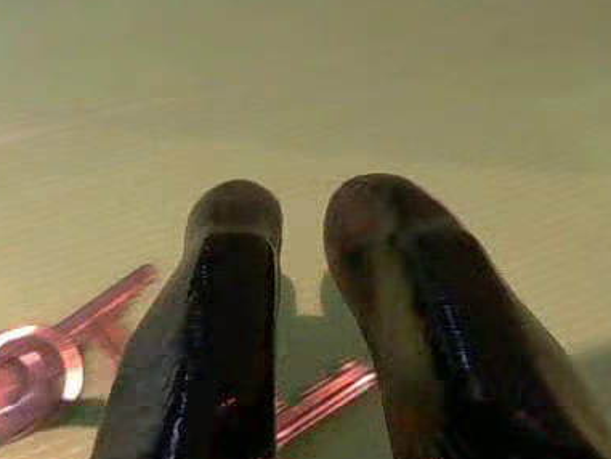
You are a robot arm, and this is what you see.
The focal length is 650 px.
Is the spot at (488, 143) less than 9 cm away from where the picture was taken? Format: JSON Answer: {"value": false}
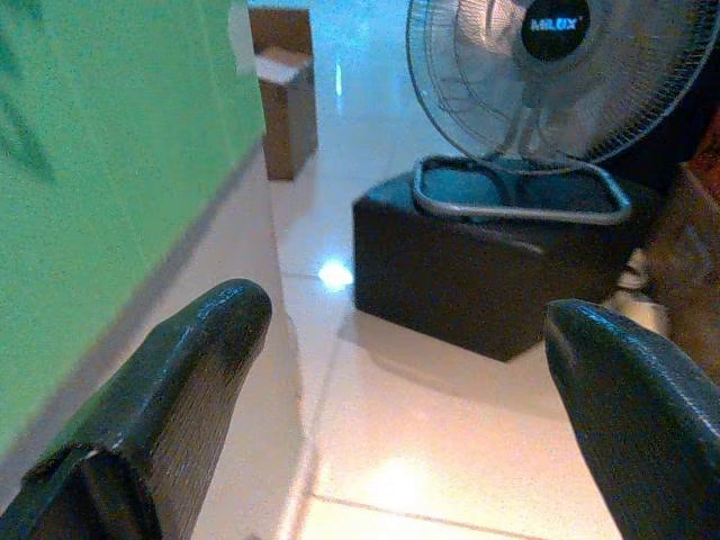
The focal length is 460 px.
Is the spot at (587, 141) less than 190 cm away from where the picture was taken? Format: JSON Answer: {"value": true}
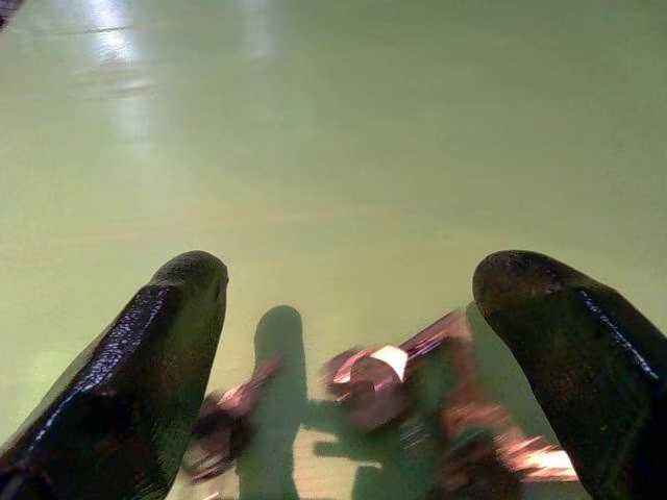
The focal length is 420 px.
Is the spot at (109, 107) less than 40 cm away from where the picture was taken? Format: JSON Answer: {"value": true}
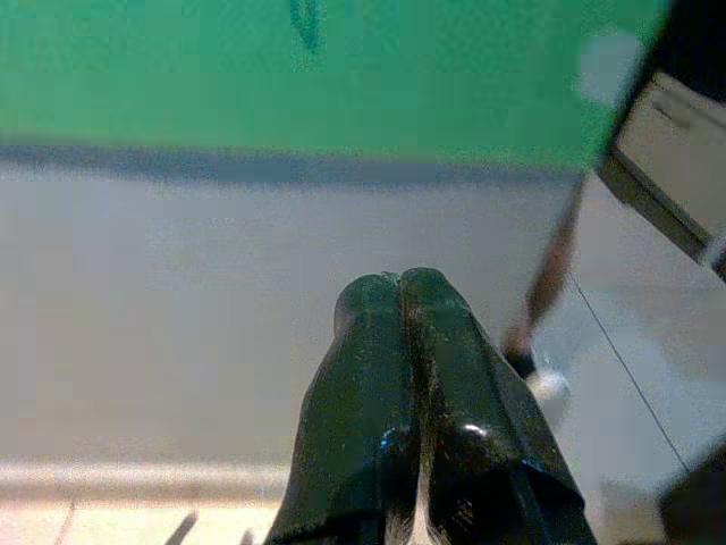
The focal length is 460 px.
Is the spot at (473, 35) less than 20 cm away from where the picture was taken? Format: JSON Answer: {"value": false}
